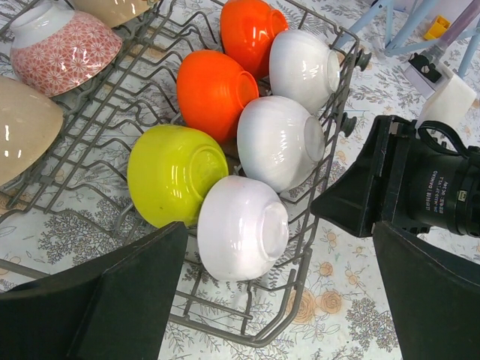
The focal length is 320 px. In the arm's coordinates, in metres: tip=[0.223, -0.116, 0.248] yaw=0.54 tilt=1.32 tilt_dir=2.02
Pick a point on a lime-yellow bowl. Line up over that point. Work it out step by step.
Lime-yellow bowl: pixel (178, 164)
Spot straight below the gripper: (222, 278)
Error right in the picture ≈ -0.054 m
Error up in the picture ≈ 0.095 m
Picture right, in the arm's axes = (cos(yaw), sin(yaw)) = (cos(0.54), sin(0.54)) = (0.858, 0.514)
Picture up, in the arm's axes = (-sin(yaw), cos(yaw)) = (-0.514, 0.858)
Move = error right · picture right + error up · picture up = -0.054 · (0.858, 0.514) + 0.095 · (-0.514, 0.858) = (-0.095, 0.054) m
New position = tip + move = (0.223, -0.116) + (-0.095, 0.054) = (0.128, -0.062) m
Distance to move = √((-0.095)² + 0.054²) = 0.109 m
Lined up already (within 0.02 m)? 0.109 ≥ 0.02, so no
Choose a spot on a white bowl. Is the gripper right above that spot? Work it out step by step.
White bowl: pixel (241, 228)
Spot straight below the gripper: (222, 278)
Error right in the picture ≈ 0.008 m
Error up in the picture ≈ 0.038 m
Picture right, in the arm's axes = (cos(yaw), sin(yaw)) = (cos(0.54), sin(0.54)) = (0.858, 0.514)
Picture up, in the arm's axes = (-sin(yaw), cos(yaw)) = (-0.514, 0.858)
Move = error right · picture right + error up · picture up = 0.008 · (0.858, 0.514) + 0.038 · (-0.514, 0.858) = (-0.013, 0.037) m
New position = tip + move = (0.223, -0.116) + (-0.013, 0.037) = (0.210, -0.079) m
Distance to move = √((-0.013)² + 0.037²) = 0.039 m
Lined up (within 0.02 m)? 0.039 ≥ 0.02, so no
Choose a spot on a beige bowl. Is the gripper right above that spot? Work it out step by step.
Beige bowl: pixel (14, 116)
Spot straight below the gripper: (222, 278)
Error right in the picture ≈ -0.192 m
Error up in the picture ≈ 0.122 m
Picture right, in the arm's axes = (cos(yaw), sin(yaw)) = (cos(0.54), sin(0.54)) = (0.858, 0.514)
Picture up, in the arm's axes = (-sin(yaw), cos(yaw)) = (-0.514, 0.858)
Move = error right · picture right + error up · picture up = -0.192 · (0.858, 0.514) + 0.122 · (-0.514, 0.858) = (-0.227, 0.006) m
New position = tip + move = (0.223, -0.116) + (-0.227, 0.006) = (-0.004, -0.110) m
Distance to move = √((-0.227)² + 0.006²) = 0.227 m
Lined up (within 0.02 m)? 0.227 ≥ 0.02, so no
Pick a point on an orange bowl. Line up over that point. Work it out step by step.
Orange bowl: pixel (217, 88)
Spot straight below the gripper: (222, 278)
Error right in the picture ≈ -0.026 m
Error up in the picture ≈ 0.194 m
Picture right, in the arm's axes = (cos(yaw), sin(yaw)) = (cos(0.54), sin(0.54)) = (0.858, 0.514)
Picture up, in the arm's axes = (-sin(yaw), cos(yaw)) = (-0.514, 0.858)
Move = error right · picture right + error up · picture up = -0.026 · (0.858, 0.514) + 0.194 · (-0.514, 0.858) = (-0.122, 0.153) m
New position = tip + move = (0.223, -0.116) + (-0.122, 0.153) = (0.101, 0.037) m
Distance to move = √((-0.122)² + 0.153²) = 0.196 m
Lined up already (within 0.02 m)? 0.196 ≥ 0.02, so no
